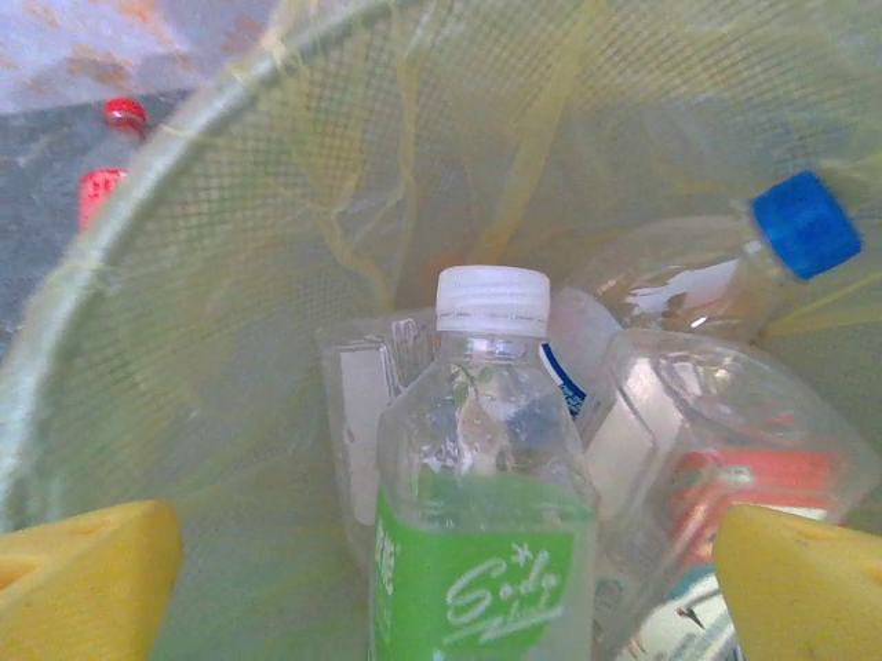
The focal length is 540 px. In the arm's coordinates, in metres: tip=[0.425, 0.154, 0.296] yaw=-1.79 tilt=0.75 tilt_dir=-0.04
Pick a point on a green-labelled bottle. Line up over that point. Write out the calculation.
Green-labelled bottle: at (476, 551)
Going straight down, the gripper lands at: (473, 516)
Gap right in the picture ~ 0.001 m
Gap up in the picture ~ -0.008 m
Picture right, in the arm's axes = (cos(yaw), sin(yaw)) = (cos(-1.79), sin(-1.79)) = (-0.217, -0.976)
Picture up, in the arm's axes = (-sin(yaw), cos(yaw)) = (0.976, -0.217)
Move = gap right * picture right + gap up * picture up = 0.001 * (-0.217, -0.976) + (-0.008) * (0.976, -0.217) = (-0.008, 0.001) m
Goal = tip + move = (0.425, 0.154) + (-0.008, 0.001) = (0.417, 0.155) m
Length of the move = sqrt((-0.008)**2 + 0.001**2) = 0.008 m
Lined up before the move (within 0.02 m)? 0.008 < 0.02, so yes
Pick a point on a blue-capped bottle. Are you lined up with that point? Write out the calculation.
Blue-capped bottle: at (717, 276)
Going straight down, the gripper lands at: (473, 516)
Gap right in the picture ~ 0.072 m
Gap up in the picture ~ 0.067 m
Picture right, in the arm's axes = (cos(yaw), sin(yaw)) = (cos(-1.79), sin(-1.79)) = (-0.217, -0.976)
Picture up, in the arm's axes = (-sin(yaw), cos(yaw)) = (0.976, -0.217)
Move = gap right * picture right + gap up * picture up = 0.072 * (-0.217, -0.976) + 0.067 * (0.976, -0.217) = (0.050, -0.085) m
Goal = tip + move = (0.425, 0.154) + (0.050, -0.085) = (0.475, 0.069) m
Length of the move = sqrt(0.050**2 + (-0.085)**2) = 0.099 m
Lined up (within 0.02 m)? 0.099 >= 0.02, so no
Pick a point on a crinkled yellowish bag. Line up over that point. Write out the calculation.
Crinkled yellowish bag: at (455, 152)
Going straight down, the gripper lands at: (473, 516)
Gap right in the picture ~ -0.005 m
Gap up in the picture ~ 0.105 m
Picture right, in the arm's axes = (cos(yaw), sin(yaw)) = (cos(-1.79), sin(-1.79)) = (-0.217, -0.976)
Picture up, in the arm's axes = (-sin(yaw), cos(yaw)) = (0.976, -0.217)
Move = gap right * picture right + gap up * picture up = -0.005 * (-0.217, -0.976) + 0.105 * (0.976, -0.217) = (0.104, -0.018) m
Goal = tip + move = (0.425, 0.154) + (0.104, -0.018) = (0.529, 0.136) m
Length of the move = sqrt(0.104**2 + (-0.018)**2) = 0.106 m
Lined up before the move (within 0.02 m)? 0.106 >= 0.02, so no
